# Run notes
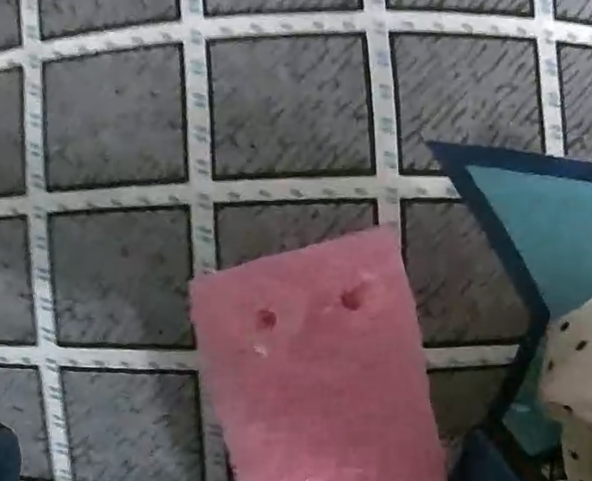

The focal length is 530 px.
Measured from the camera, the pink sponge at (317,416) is 0.088 m away.
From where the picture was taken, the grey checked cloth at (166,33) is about 0.104 m away.
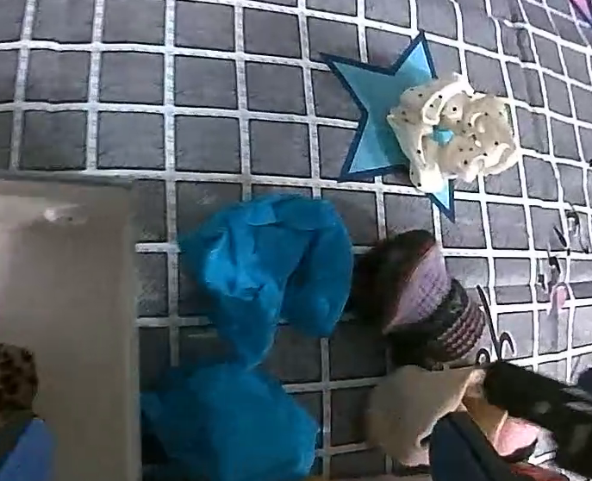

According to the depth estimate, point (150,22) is 0.287 m from the camera.
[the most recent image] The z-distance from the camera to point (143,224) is 0.267 m.
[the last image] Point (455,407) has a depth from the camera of 0.241 m.
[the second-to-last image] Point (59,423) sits 0.107 m from the camera.
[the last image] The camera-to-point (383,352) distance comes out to 0.309 m.
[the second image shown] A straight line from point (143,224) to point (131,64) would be 0.094 m long.
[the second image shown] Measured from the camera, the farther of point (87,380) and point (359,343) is point (359,343).
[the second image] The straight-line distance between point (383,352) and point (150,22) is 0.240 m.
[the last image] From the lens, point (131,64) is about 0.279 m away.
